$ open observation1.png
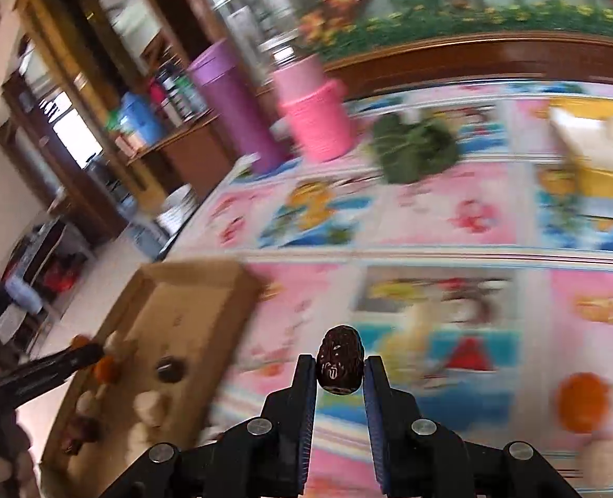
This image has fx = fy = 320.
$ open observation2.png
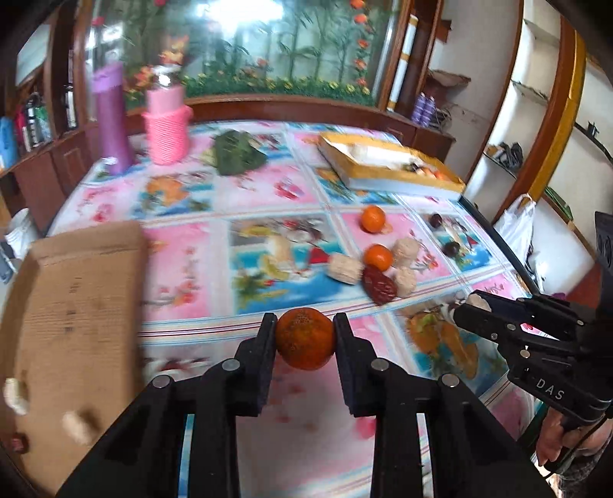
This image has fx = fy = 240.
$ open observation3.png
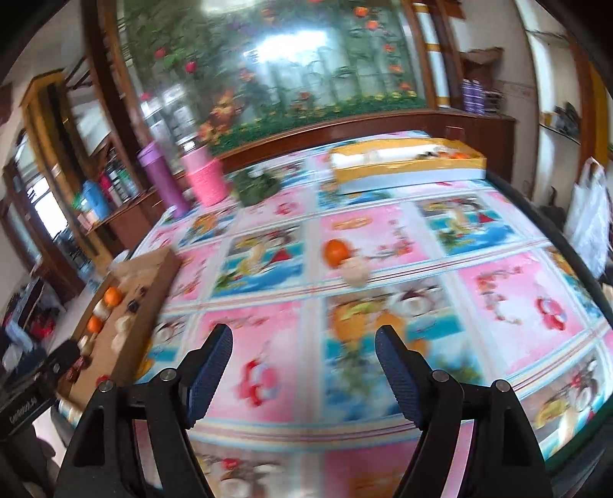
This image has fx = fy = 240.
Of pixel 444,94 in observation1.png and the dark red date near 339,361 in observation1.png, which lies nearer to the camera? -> The dark red date near 339,361 in observation1.png
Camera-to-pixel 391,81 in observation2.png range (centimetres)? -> Roughly 108.8 centimeters
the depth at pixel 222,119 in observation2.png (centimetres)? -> Roughly 101.9 centimeters
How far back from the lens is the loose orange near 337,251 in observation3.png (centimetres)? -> Roughly 25.2 centimeters
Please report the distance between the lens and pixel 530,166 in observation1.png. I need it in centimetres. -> Roughly 26.2 centimeters
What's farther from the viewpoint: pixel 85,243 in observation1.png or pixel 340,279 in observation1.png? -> Pixel 85,243 in observation1.png
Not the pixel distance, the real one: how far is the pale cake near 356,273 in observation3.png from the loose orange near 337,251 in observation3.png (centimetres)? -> Roughly 3.6 centimeters
